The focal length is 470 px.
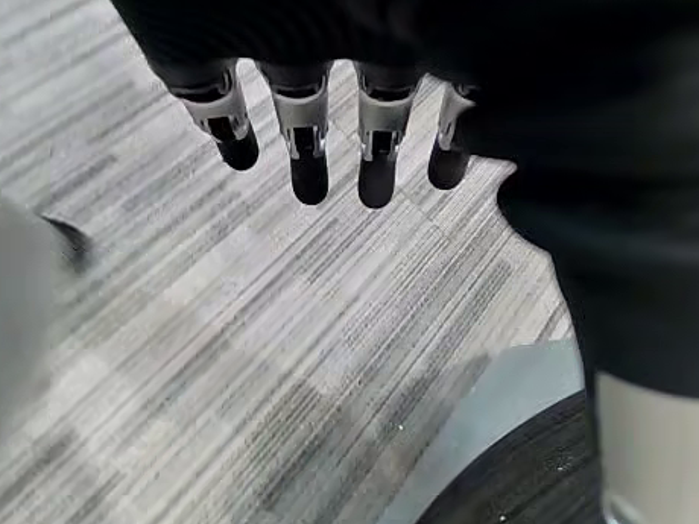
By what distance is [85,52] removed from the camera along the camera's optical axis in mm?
596

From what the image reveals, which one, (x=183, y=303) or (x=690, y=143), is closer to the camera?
(x=690, y=143)

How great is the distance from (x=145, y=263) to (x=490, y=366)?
0.462 m

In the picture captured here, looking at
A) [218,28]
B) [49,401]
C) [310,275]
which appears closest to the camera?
[218,28]

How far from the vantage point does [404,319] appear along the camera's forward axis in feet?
2.192

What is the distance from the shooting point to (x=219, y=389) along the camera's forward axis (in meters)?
0.569

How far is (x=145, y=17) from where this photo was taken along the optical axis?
7.2 cm

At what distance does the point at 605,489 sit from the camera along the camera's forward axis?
0.252 feet

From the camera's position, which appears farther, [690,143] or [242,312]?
[242,312]

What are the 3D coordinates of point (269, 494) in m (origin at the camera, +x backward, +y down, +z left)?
(-0.569, 0.275, 0.094)

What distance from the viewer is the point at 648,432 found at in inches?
2.60

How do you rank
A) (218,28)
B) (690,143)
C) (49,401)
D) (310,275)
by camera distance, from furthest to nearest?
(310,275), (49,401), (218,28), (690,143)

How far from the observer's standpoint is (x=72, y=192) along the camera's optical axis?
1.832ft

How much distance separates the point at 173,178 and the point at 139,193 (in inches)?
1.78

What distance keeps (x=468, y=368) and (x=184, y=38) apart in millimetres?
661

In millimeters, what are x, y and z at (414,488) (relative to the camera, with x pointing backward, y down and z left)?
(-567, 268, -77)

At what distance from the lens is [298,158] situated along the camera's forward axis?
17.0 cm

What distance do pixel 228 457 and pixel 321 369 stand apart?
0.486ft

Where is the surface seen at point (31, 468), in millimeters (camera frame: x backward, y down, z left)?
(-500, 215, 330)

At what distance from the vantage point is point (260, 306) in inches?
23.70

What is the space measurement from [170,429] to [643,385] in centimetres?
56.7

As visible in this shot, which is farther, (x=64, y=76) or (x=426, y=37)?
(x=64, y=76)
